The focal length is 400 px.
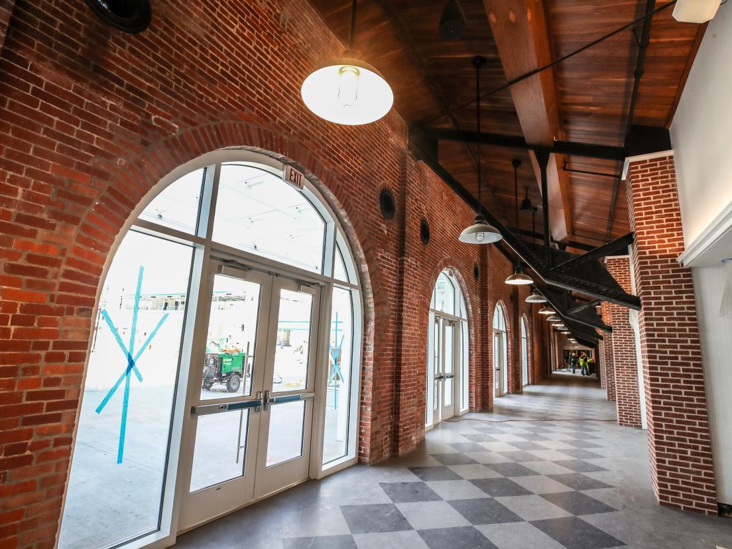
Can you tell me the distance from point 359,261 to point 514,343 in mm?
10511

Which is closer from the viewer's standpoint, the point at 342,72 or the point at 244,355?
the point at 342,72

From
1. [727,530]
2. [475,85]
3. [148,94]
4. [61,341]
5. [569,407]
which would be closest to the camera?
[61,341]

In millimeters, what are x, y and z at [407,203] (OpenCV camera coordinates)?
(609, -1048, 5869)

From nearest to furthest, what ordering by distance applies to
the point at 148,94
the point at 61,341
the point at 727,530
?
1. the point at 61,341
2. the point at 148,94
3. the point at 727,530

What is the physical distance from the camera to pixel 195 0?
3.00 metres

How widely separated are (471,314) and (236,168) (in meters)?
6.96

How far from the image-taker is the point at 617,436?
7238mm

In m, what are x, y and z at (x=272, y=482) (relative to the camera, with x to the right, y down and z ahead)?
(-0.90, 2.00, 3.84)

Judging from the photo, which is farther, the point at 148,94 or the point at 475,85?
the point at 475,85

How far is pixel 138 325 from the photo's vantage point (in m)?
2.88

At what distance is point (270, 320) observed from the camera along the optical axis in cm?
396

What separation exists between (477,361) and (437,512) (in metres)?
6.35

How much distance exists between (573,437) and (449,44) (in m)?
6.59

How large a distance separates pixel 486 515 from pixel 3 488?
3.50 meters

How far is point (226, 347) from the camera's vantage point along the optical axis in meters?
3.50

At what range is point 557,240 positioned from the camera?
10.3m

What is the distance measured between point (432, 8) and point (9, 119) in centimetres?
366

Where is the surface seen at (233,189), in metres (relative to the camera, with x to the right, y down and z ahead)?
(-1.21, -0.77, 3.63)

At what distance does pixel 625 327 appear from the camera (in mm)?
9105

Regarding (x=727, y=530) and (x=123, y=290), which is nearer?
(x=123, y=290)

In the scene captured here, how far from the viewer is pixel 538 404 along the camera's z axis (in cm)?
1116

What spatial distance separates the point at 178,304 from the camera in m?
3.19
